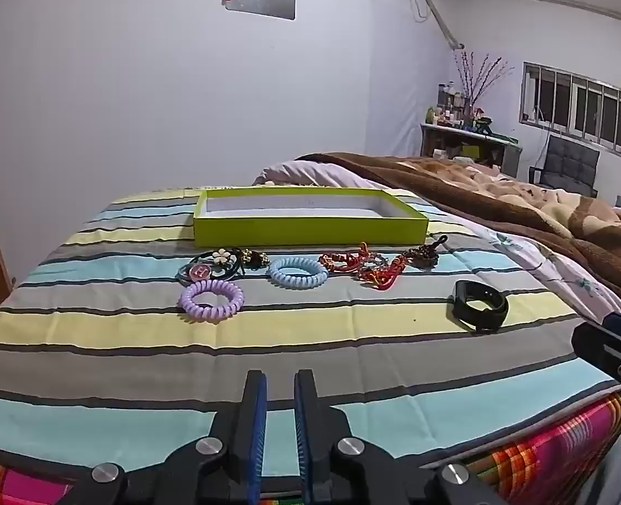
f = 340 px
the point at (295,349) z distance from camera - 0.22 metres
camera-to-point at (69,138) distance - 1.02 metres
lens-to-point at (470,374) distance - 0.20 metres
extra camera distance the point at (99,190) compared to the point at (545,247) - 0.61 metres
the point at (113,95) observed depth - 1.08 metres
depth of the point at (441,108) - 2.50 metres
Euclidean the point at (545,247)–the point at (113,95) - 1.48 metres
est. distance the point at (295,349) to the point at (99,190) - 1.32 metres
